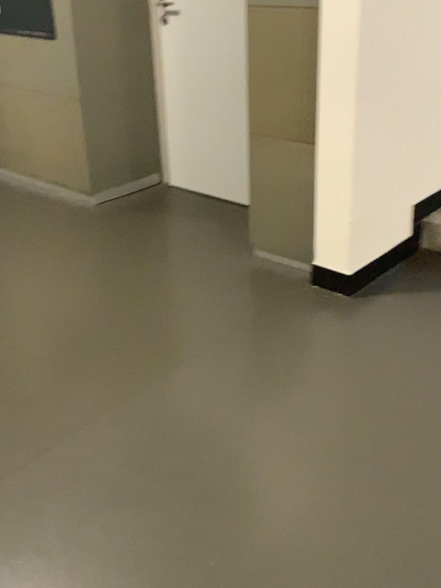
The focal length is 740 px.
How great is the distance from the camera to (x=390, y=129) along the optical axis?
2760 mm

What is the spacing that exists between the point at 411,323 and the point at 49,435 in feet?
4.43

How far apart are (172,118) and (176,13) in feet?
1.89

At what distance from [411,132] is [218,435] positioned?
4.72 ft

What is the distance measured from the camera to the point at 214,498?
2.01 meters

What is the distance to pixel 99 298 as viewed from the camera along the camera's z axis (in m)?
3.01

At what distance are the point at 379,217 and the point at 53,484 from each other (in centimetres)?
160

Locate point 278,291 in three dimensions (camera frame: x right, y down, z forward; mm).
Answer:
(231, -13, 3020)

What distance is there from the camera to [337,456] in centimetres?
214

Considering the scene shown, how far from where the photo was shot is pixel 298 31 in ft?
9.10

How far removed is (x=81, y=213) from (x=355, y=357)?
1868 mm

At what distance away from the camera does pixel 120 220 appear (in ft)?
12.4

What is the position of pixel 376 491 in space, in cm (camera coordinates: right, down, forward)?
(41, 52, 202)

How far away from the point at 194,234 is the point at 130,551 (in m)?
1.95

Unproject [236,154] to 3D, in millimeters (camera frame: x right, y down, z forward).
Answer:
(81, -731, 3855)

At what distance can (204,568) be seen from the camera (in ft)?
5.93

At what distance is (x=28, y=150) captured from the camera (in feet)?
14.1

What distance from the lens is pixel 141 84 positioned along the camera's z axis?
3.90 metres
